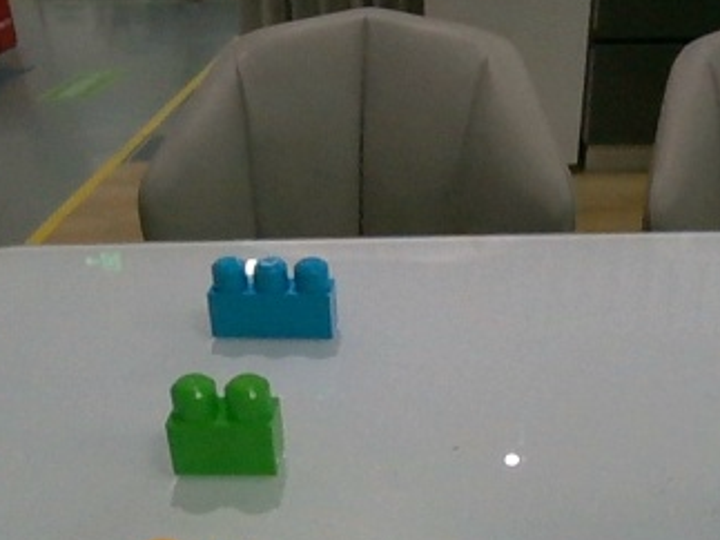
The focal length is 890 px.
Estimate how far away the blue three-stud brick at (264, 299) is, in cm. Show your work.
Real size ≈ 9.8 cm
Edges: (208, 299), (333, 299)
Size in the image = 333 − 208 = 125 px
Depth = focal length × real size ÷ size in the image = 890 × 9.8 ÷ 125 = 69.8 cm
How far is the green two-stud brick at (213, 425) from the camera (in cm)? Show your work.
Real size ≈ 6.7 cm
Edges: (166, 425), (279, 425)
Size in the image = 279 − 166 = 113 px
Depth = focal length × real size ÷ size in the image = 890 × 6.7 ÷ 113 = 52.8 cm
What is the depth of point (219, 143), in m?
1.03
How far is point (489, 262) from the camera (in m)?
0.84
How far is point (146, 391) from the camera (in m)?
0.64
